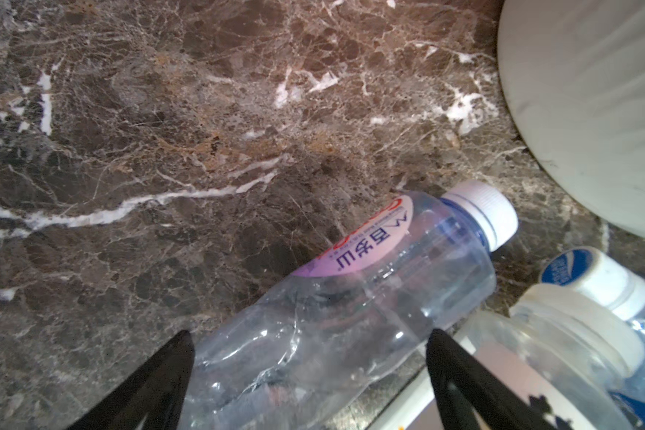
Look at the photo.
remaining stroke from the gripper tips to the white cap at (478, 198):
4.0 cm
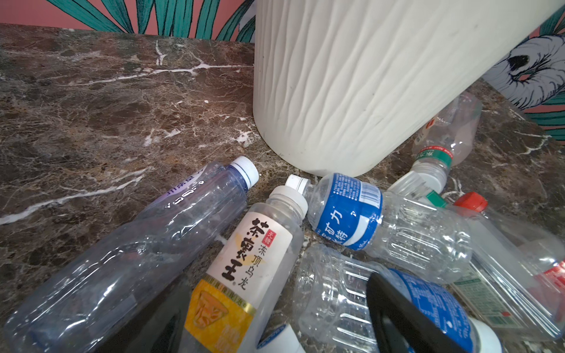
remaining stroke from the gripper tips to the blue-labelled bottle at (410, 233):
6.2 cm
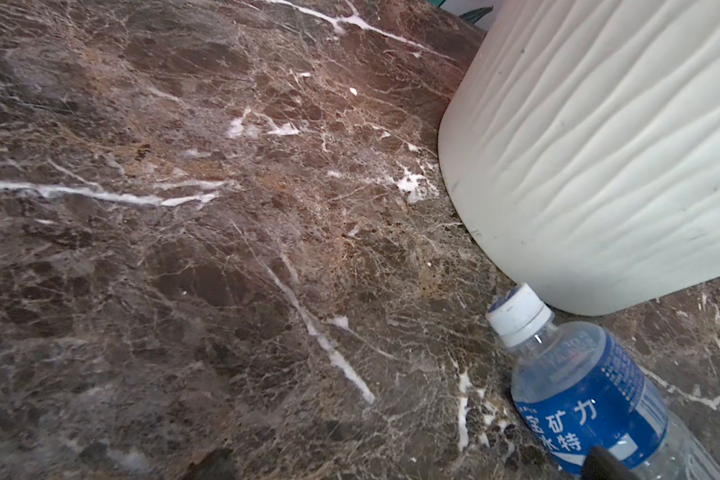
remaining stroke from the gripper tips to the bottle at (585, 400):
6.8 cm
